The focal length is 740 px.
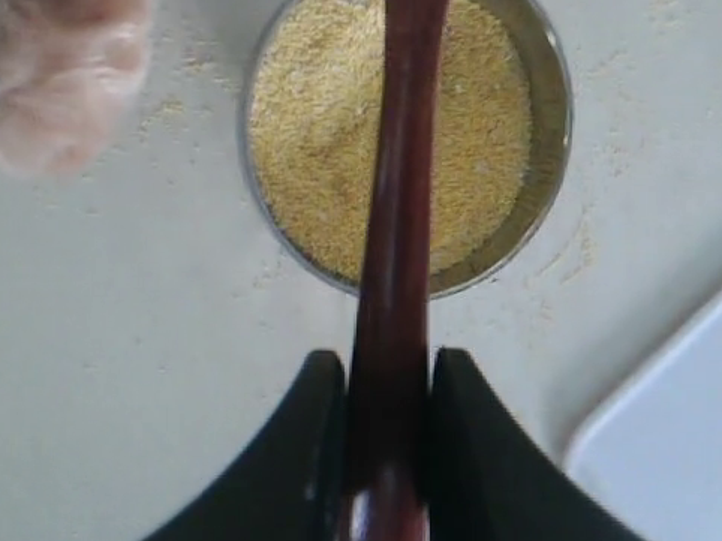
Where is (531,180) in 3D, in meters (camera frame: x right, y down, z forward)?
(0.074, -0.039, 0.318)

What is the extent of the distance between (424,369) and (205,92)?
23.8cm

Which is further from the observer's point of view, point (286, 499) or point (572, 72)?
point (572, 72)

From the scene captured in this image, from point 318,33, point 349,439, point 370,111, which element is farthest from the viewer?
point 370,111

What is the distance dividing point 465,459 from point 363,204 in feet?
0.745

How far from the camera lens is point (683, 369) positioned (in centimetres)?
43.7

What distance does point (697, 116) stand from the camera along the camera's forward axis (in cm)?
40.2

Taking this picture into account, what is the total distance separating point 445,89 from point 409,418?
0.234 meters

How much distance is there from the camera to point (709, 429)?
0.454m

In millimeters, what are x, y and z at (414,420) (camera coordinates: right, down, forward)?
(8, 21, 107)

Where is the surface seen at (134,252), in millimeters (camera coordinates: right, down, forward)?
(-97, -8, 322)

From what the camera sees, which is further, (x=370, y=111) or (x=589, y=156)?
(x=589, y=156)

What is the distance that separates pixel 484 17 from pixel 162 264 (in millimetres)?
175

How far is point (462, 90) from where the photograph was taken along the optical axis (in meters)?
0.315

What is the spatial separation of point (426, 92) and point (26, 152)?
77mm

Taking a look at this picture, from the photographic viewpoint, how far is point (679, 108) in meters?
0.398

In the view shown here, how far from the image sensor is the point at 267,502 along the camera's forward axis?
0.078m

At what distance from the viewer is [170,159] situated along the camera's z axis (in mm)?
318

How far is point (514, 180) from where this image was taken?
320mm

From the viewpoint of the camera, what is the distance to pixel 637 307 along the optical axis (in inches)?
16.46

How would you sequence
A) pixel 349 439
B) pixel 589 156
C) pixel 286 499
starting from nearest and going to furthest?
1. pixel 286 499
2. pixel 349 439
3. pixel 589 156

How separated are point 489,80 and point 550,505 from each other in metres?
0.260

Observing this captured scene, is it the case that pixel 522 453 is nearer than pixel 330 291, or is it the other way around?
pixel 522 453
